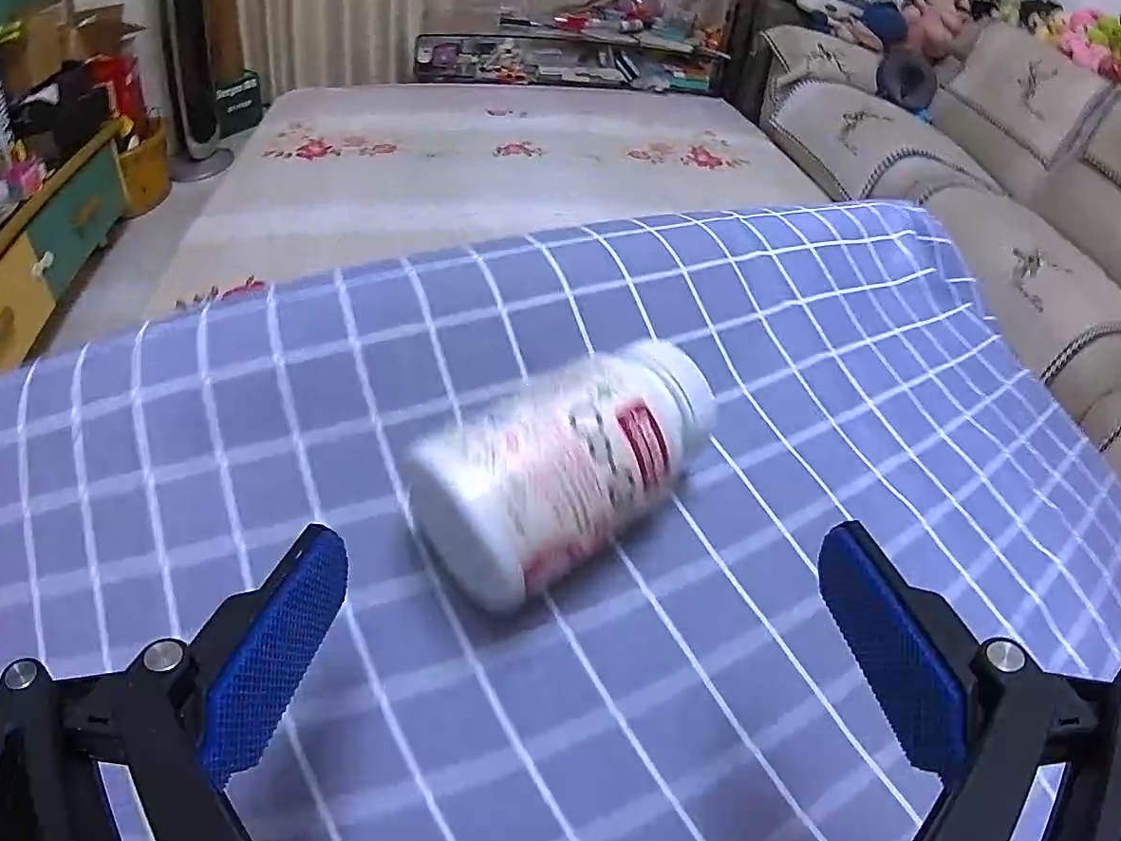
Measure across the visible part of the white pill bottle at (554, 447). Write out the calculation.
Physical span ≈ 4.4 cm
Endpoints: (513, 392), (618, 534)
Span in the image = √((618 - 513)² + (534 - 392)²) = 177 px
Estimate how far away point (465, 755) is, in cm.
11.6
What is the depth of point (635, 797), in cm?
11.3
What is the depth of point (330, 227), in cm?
121.2
